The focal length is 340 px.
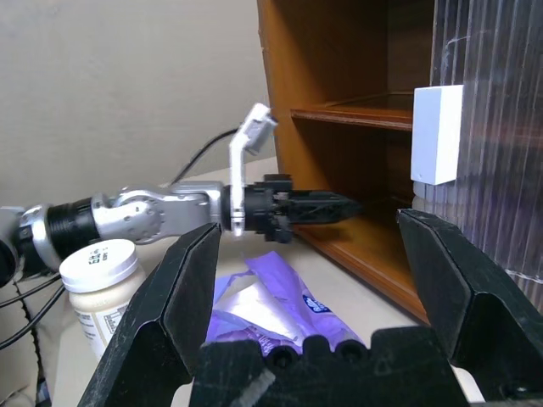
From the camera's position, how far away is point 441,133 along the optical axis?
0.19 m

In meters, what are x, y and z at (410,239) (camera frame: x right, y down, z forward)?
(0.043, 0.011, 0.101)

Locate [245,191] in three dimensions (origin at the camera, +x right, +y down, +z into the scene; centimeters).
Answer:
(-2.1, -1.2, 31.2)

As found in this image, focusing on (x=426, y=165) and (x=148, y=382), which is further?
(x=426, y=165)

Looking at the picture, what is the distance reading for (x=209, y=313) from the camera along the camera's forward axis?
9.3 cm

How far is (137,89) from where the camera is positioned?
34.93 inches

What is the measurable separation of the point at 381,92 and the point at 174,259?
0.43 meters

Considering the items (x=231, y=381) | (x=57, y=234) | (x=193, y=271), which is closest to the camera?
(x=231, y=381)

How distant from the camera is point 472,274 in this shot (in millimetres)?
71

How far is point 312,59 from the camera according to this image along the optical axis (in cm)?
37.8

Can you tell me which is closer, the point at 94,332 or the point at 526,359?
the point at 526,359

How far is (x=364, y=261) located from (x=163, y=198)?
0.20 meters

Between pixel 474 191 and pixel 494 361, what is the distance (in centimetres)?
17.0

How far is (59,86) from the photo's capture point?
2.713 ft

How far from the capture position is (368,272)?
0.992 feet

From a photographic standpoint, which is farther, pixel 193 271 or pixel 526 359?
pixel 193 271

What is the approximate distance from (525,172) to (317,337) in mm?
183

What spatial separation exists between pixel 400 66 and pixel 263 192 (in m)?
0.26

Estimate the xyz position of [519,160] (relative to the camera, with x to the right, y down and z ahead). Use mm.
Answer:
(140, -24, 183)

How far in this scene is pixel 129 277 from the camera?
0.24m

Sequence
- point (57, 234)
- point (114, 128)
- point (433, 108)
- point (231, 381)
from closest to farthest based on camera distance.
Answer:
point (231, 381), point (433, 108), point (57, 234), point (114, 128)

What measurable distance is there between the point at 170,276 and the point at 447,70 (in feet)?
0.68

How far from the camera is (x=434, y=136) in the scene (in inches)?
7.58
